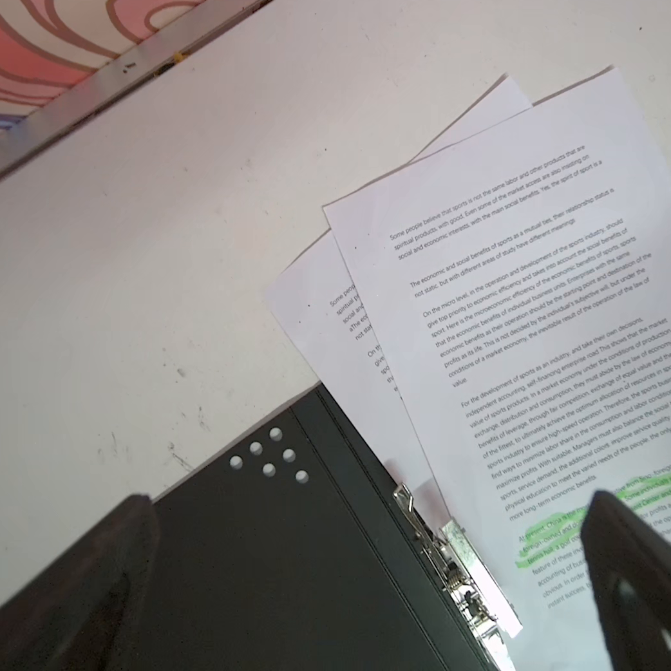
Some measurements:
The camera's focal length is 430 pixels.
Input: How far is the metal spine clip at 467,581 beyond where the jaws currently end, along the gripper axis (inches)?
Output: 3.7
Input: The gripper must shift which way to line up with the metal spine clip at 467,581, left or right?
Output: right
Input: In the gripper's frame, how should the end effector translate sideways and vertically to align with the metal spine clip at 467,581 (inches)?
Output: right by 2.6, then down by 7.1
